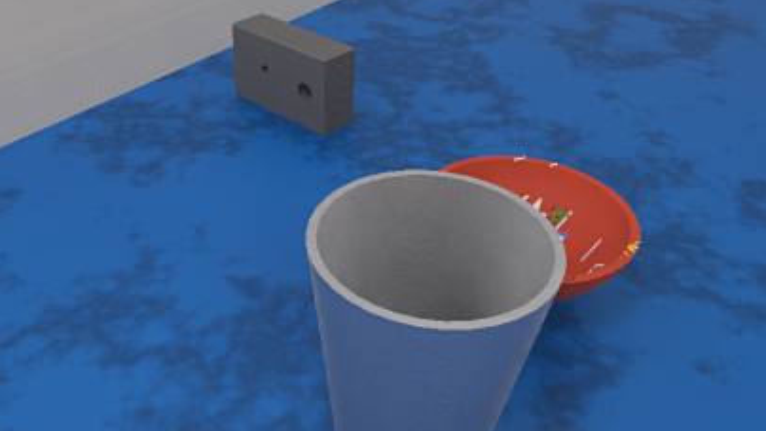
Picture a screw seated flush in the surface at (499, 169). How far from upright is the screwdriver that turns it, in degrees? 67
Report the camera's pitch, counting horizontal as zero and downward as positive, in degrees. 36
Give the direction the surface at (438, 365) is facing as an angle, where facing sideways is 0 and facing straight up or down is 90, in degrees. 8
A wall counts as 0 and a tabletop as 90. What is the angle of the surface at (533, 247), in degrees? 8
